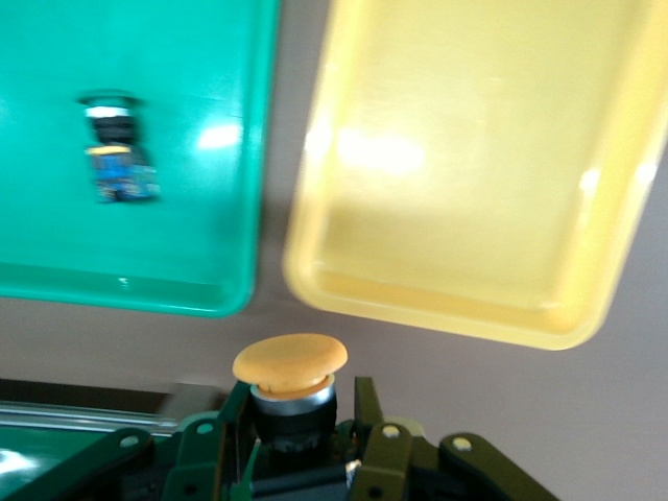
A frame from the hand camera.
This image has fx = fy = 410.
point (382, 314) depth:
32.7 centimeters
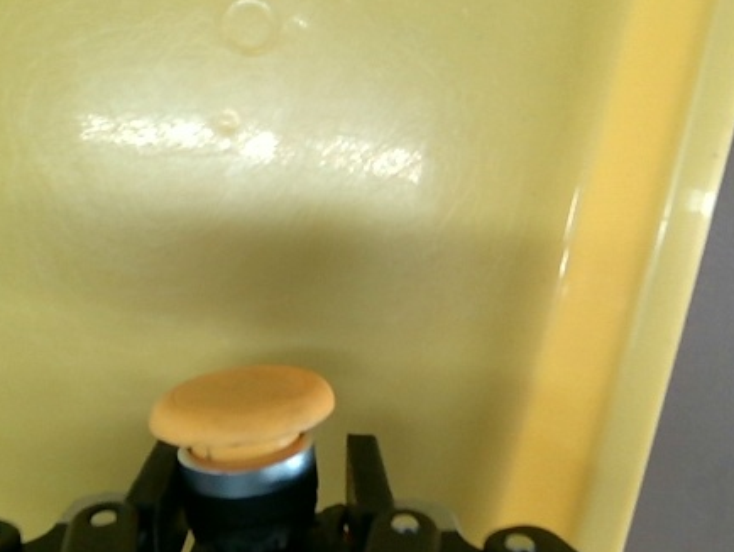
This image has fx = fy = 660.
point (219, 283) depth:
19.3 centimeters
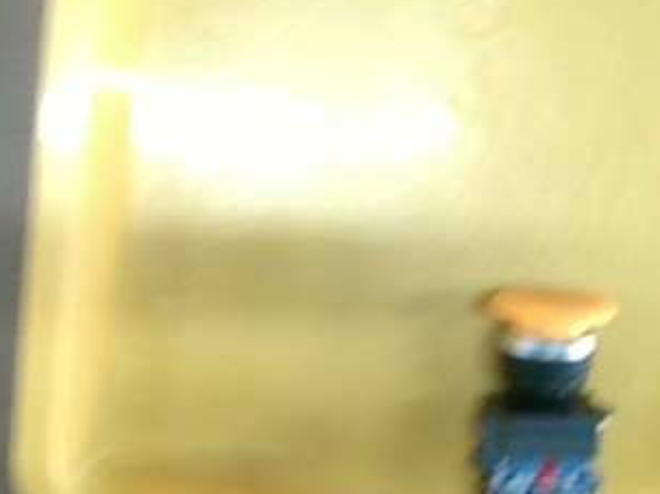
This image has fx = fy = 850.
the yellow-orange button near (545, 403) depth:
28.1 centimeters
